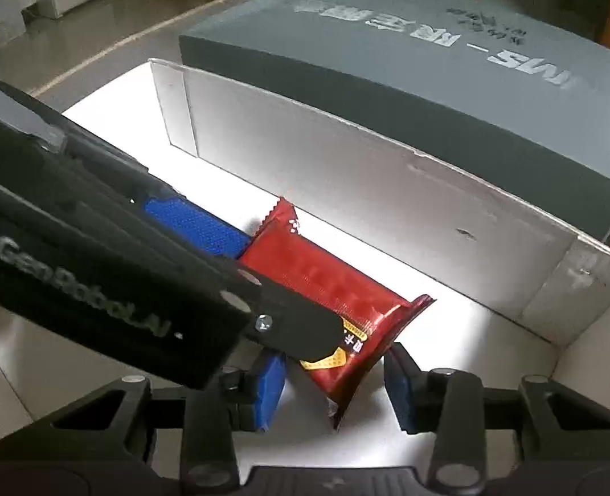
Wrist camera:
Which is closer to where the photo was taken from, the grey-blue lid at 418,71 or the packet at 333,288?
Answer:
packet
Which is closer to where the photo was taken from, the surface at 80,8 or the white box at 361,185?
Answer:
white box at 361,185
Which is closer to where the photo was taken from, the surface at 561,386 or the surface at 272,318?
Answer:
surface at 561,386
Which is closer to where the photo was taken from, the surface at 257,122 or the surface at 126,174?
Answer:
surface at 126,174
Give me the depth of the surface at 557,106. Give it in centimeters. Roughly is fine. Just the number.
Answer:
18
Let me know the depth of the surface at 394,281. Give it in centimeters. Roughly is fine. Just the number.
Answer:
20
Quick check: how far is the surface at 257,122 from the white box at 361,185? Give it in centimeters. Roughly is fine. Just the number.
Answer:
6
